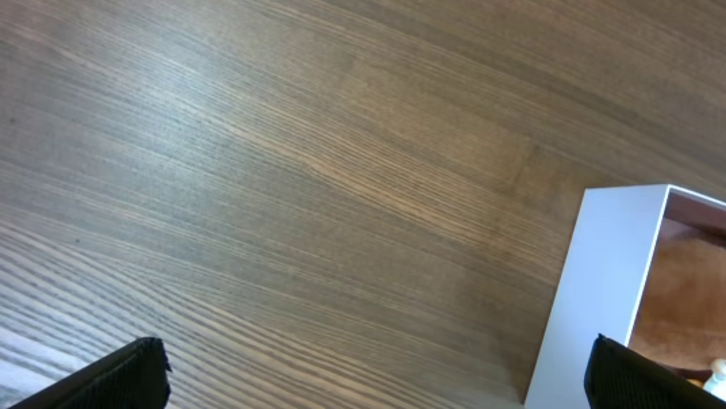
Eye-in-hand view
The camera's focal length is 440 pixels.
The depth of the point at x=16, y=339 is 32.2 centimetres.
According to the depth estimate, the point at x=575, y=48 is 36.5 centimetres from the camera.
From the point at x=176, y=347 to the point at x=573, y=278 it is 31.2 centimetres.
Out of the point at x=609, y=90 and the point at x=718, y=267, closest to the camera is the point at x=718, y=267.
